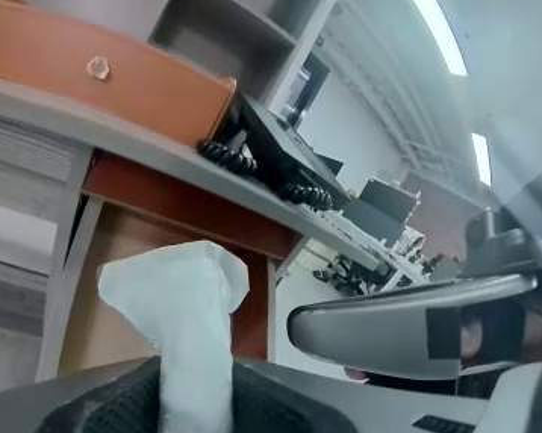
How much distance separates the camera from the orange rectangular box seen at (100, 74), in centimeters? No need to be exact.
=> 14 centimeters
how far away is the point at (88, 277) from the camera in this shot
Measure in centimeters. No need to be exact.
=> 15 centimeters
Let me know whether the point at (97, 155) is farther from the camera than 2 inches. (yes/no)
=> yes
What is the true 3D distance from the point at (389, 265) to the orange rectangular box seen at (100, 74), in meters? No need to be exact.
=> 3.12 meters
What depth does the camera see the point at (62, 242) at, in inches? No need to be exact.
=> 5 inches
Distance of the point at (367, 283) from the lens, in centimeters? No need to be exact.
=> 303 centimeters
